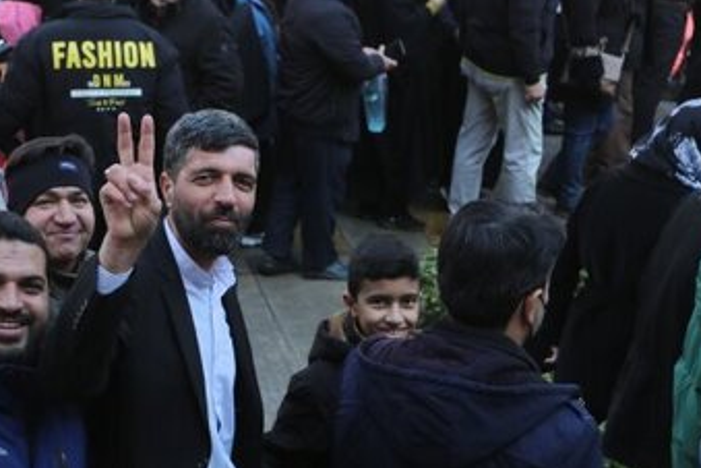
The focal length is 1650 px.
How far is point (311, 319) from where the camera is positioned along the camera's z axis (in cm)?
860

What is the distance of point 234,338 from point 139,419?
37cm

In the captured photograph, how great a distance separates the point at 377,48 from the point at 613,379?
4.29 meters

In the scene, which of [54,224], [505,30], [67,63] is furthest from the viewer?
[505,30]

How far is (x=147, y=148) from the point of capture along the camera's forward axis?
3691mm

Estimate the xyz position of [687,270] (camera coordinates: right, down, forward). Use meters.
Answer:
(1.04, 0.11, 5.20)

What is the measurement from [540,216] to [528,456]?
59 cm

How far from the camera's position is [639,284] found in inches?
227

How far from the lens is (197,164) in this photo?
398 centimetres

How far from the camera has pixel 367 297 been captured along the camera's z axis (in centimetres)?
455

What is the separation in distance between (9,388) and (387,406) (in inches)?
33.3

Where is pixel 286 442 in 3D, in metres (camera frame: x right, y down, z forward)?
(-0.16, 0.52, 4.14)

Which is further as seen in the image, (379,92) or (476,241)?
(379,92)

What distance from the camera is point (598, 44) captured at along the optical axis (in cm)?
983

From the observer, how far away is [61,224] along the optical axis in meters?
5.00

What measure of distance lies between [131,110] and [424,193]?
11.8 feet

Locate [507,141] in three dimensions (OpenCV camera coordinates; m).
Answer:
(0.90, -0.53, 9.65)

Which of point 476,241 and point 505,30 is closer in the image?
point 476,241

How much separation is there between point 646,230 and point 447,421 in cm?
248

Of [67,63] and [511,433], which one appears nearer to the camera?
[511,433]

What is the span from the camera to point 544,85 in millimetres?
9434

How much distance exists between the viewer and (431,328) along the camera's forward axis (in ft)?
12.1

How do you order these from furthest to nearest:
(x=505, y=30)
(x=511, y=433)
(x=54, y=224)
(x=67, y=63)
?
1. (x=505, y=30)
2. (x=67, y=63)
3. (x=54, y=224)
4. (x=511, y=433)
